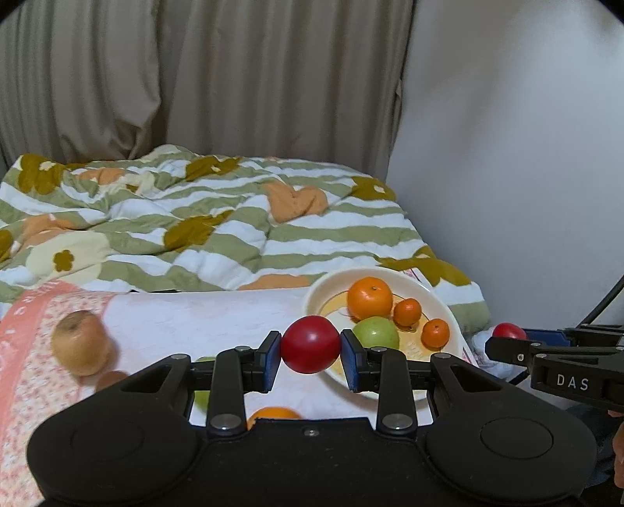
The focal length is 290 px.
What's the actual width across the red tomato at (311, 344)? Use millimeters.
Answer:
about 31 millimeters
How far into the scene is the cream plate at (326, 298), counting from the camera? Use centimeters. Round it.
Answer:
about 37 centimeters
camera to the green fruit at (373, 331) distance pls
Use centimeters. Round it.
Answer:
about 29 centimeters
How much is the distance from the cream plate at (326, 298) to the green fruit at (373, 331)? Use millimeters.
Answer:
about 98 millimeters
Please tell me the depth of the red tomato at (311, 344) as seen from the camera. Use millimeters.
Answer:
about 139 millimeters
